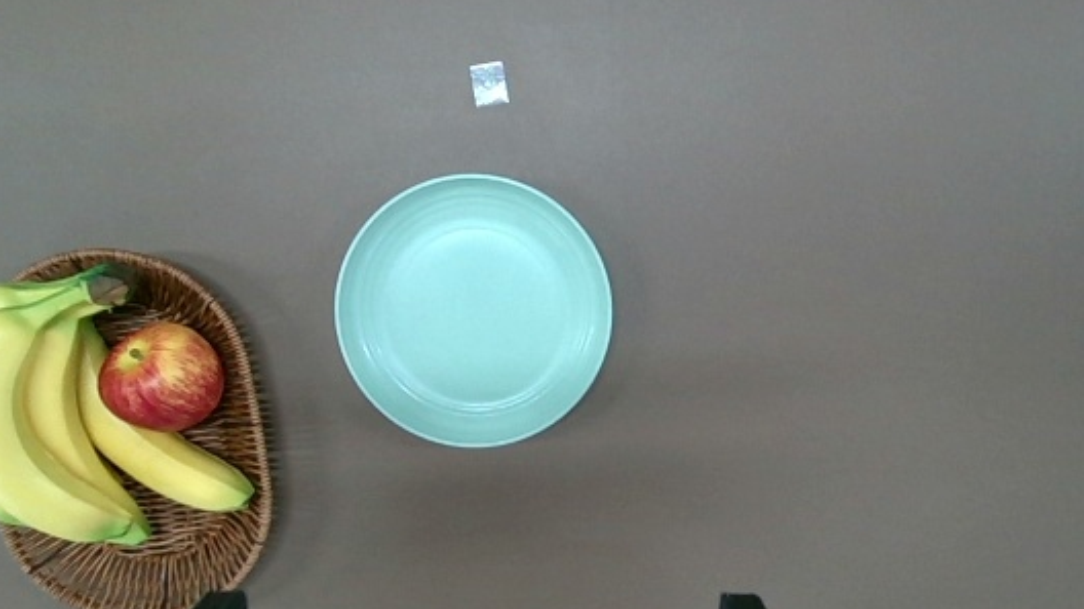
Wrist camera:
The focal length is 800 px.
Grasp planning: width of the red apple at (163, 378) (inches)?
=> 2.8in
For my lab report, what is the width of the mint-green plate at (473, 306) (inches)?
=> 7.8in
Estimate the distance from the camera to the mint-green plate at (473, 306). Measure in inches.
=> 23.2in
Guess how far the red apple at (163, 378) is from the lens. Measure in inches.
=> 20.8in
